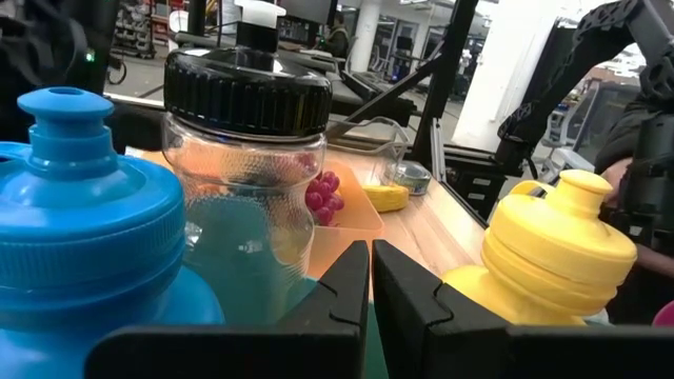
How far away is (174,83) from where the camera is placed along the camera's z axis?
0.122m

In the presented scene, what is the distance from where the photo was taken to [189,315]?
0.347ft

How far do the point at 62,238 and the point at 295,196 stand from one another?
0.300 feet

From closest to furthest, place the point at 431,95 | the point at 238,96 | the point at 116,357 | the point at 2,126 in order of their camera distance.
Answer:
the point at 116,357
the point at 238,96
the point at 2,126
the point at 431,95

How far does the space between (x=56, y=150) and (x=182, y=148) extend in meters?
0.057

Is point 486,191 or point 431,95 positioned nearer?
point 431,95

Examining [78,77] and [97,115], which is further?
[78,77]

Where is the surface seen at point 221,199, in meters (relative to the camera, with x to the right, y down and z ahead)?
(-0.047, 0.003, 0.137)

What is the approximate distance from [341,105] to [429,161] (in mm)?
387

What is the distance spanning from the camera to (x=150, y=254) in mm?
85

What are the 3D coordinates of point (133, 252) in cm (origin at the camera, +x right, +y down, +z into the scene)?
(-4.9, 1.4, 8.1)

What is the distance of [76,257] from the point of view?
0.239 ft

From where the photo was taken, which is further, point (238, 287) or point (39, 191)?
point (238, 287)

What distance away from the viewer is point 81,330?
81 mm

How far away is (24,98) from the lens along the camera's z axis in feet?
0.233

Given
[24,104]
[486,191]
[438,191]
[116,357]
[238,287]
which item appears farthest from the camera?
[486,191]

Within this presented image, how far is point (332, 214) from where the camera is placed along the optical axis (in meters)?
0.402

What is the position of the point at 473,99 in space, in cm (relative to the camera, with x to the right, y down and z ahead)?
(174.9, -122.3, 445.0)

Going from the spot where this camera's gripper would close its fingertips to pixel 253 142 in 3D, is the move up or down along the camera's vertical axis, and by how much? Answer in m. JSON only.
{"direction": "up", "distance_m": 0.038}

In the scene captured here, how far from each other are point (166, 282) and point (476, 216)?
563mm

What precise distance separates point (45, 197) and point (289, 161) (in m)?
0.079

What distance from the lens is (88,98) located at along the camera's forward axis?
0.252 ft

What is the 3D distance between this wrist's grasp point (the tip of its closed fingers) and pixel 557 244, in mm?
67

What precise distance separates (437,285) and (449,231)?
0.464 metres

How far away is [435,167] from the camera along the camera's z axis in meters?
0.717

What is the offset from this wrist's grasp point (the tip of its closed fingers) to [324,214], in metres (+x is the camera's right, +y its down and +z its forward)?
(-0.027, 0.005, 0.281)

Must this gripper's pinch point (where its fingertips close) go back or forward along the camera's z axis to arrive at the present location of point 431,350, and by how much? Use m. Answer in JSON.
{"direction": "back", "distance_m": 0.051}
